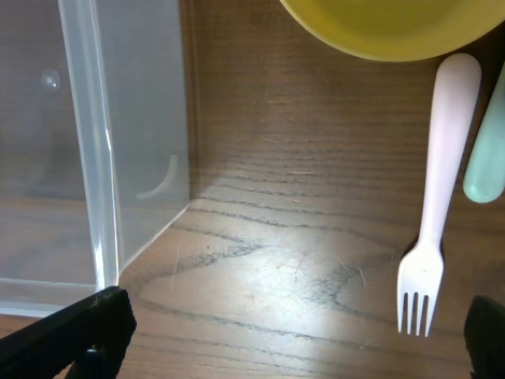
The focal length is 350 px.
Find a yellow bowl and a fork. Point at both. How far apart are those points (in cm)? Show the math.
Yellow bowl: at (381, 30), depth ≈ 17.7 cm
Fork: at (459, 75), depth ≈ 17.3 cm
Gap in the image plane ≈ 4.5 cm
Depth gap = 17.7 - 17.3 = 0.4 cm
Straight-line distance = √(gap in the image plane² + depth gap²) = √(4.5² + 0.4²) = 4.5 cm
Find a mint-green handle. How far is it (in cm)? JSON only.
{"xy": [489, 165], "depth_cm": 18.2}
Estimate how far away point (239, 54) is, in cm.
19.4
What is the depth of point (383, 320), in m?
0.225
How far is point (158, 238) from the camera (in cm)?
23.3
